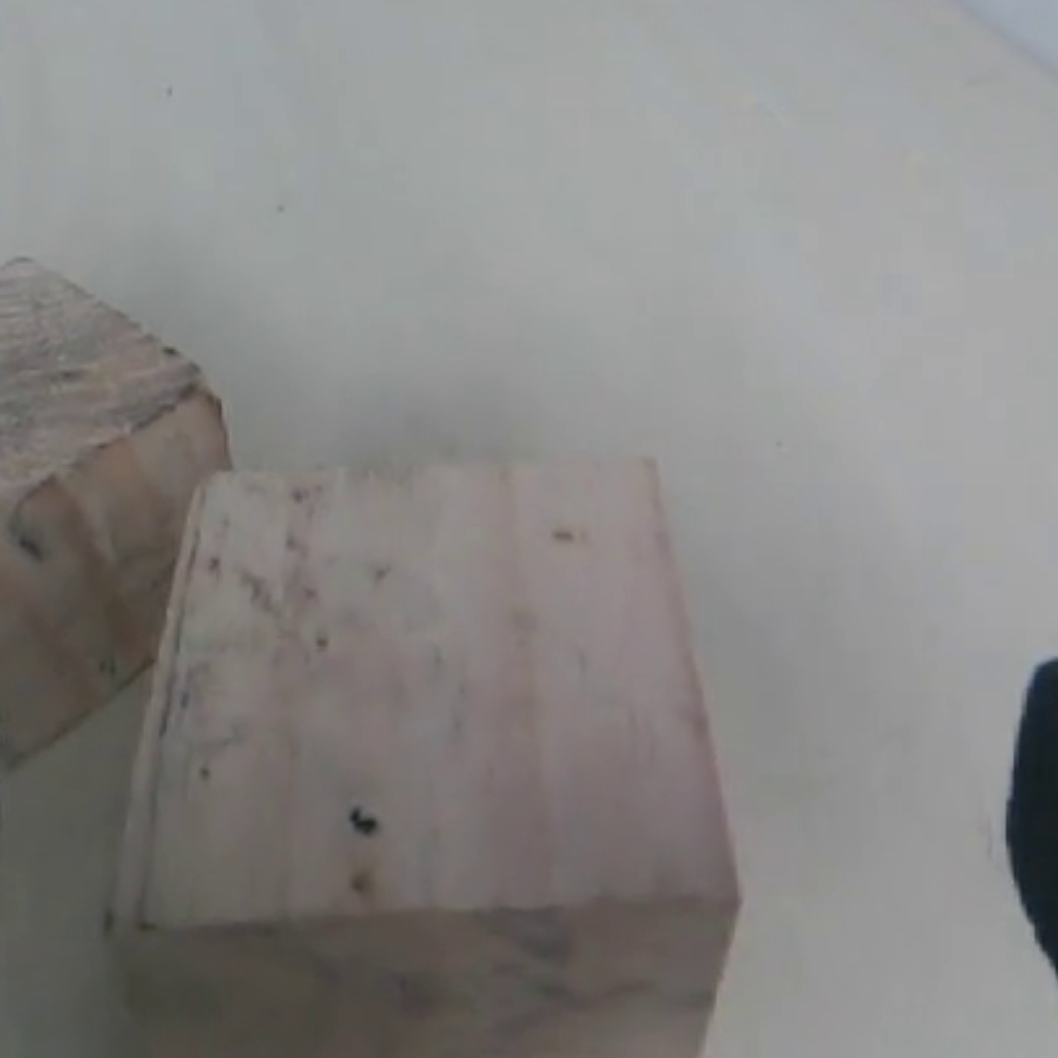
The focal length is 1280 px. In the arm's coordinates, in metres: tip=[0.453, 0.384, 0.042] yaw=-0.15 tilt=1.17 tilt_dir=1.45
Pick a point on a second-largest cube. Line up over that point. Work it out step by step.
Second-largest cube: pixel (431, 704)
Going straight down, the gripper lands at: (499, 800)
Offset right in the picture: about -0.008 m
Offset up in the picture: about 0.011 m
Picture right, in the arm's axes = (cos(yaw), sin(yaw)) = (cos(-0.15), sin(-0.15)) = (0.989, -0.149)
Picture up, in the arm's axes = (-sin(yaw), cos(yaw)) = (0.149, 0.989)
Move = offset right * picture right + offset up * picture up = -0.008 * (0.989, -0.149) + 0.011 * (0.149, 0.989) = (-0.006, 0.012) m
Goal = tip + move = (0.453, 0.384) + (-0.006, 0.012) = (0.447, 0.396) m
Length of the move = sqrt((-0.006)^2 + 0.012^2) = 0.013 m
Lined up to begin with (within 0.02 m)? 0.013 < 0.02, so yes
